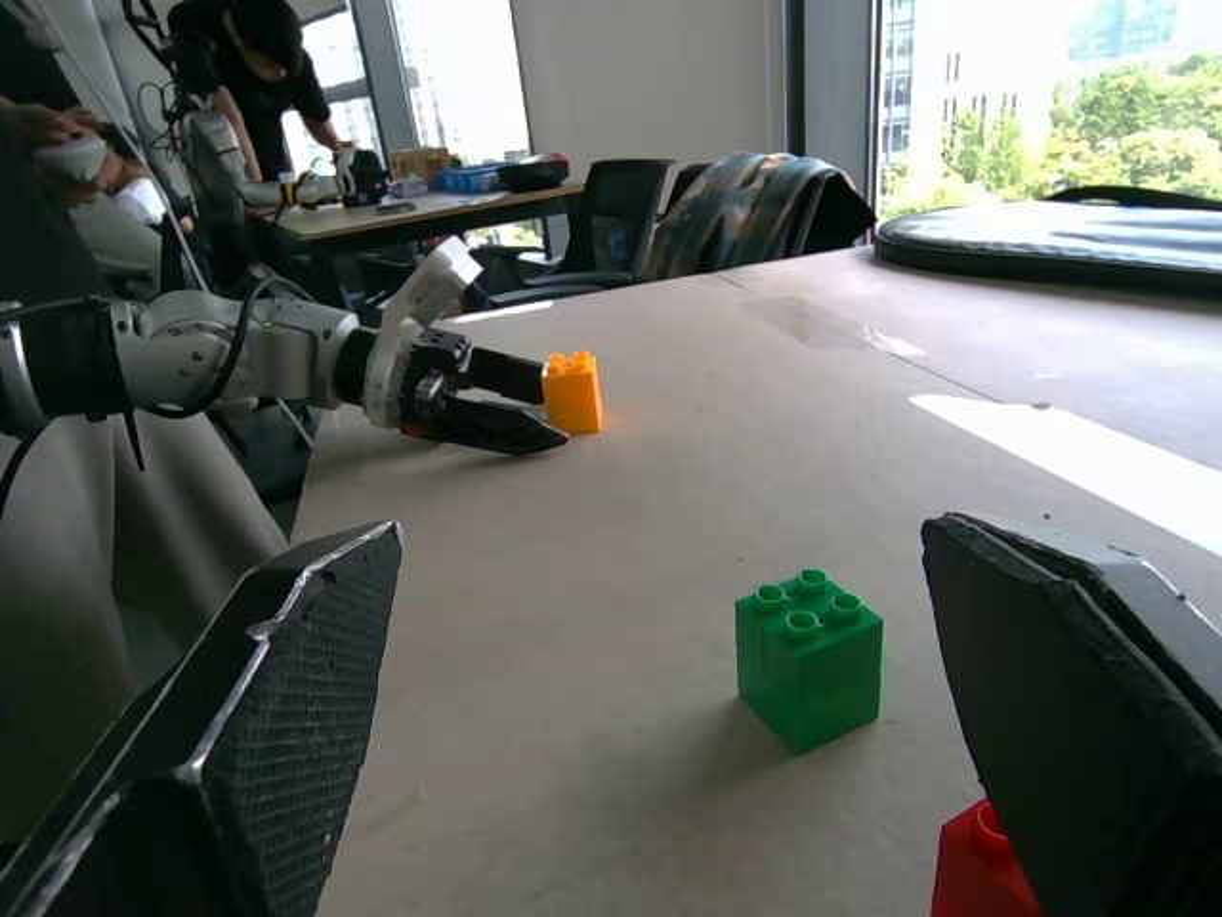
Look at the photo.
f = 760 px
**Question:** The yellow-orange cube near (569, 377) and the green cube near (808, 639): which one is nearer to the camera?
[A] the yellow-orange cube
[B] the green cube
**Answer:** B

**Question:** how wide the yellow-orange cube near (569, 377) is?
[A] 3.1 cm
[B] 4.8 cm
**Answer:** A

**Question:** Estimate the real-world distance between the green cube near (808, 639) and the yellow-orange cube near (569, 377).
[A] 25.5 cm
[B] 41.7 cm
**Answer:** A

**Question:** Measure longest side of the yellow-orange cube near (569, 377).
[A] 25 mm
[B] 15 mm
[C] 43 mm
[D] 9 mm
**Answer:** C

